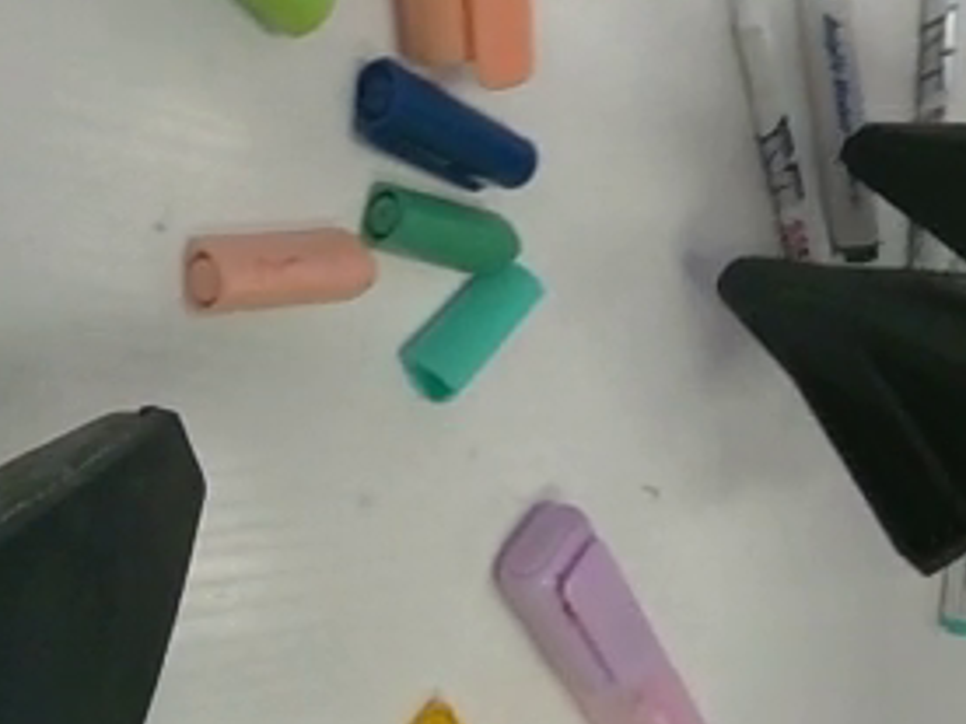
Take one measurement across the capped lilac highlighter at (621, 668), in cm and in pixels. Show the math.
Real size ≈ 2.4 cm
Endpoints: (573, 701), (661, 643)
Size in pixels = √((661 - 573)² + (701 - 643)²) = 105 px
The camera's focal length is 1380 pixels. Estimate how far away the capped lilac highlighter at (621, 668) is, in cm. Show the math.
Distance = focal length · real size / size in pixels = 1380 · 2.4 / 105 = 31.5 cm
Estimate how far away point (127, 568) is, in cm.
13.3
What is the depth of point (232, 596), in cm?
23.7
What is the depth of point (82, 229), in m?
0.20
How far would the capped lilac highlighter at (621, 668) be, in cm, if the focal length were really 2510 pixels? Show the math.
Distance = focal length · real size / size in pixels = 2510 · 2.4 / 105 = 57.4 cm
